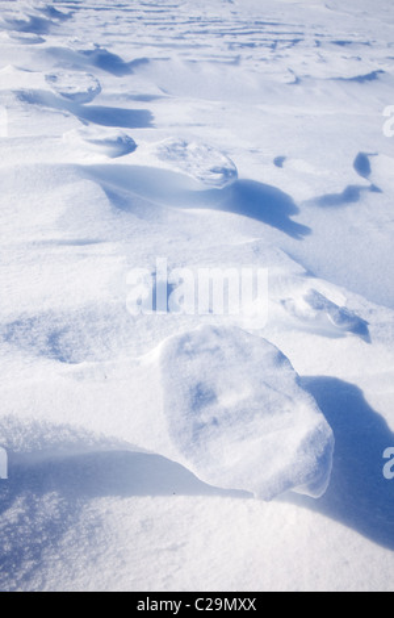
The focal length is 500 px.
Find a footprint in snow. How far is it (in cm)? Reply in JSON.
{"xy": [197, 162], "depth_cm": 132.1}
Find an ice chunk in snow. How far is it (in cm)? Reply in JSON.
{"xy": [243, 414], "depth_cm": 72.6}
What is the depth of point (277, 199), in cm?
143.3
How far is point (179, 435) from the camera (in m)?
0.690
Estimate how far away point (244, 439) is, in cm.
70.4
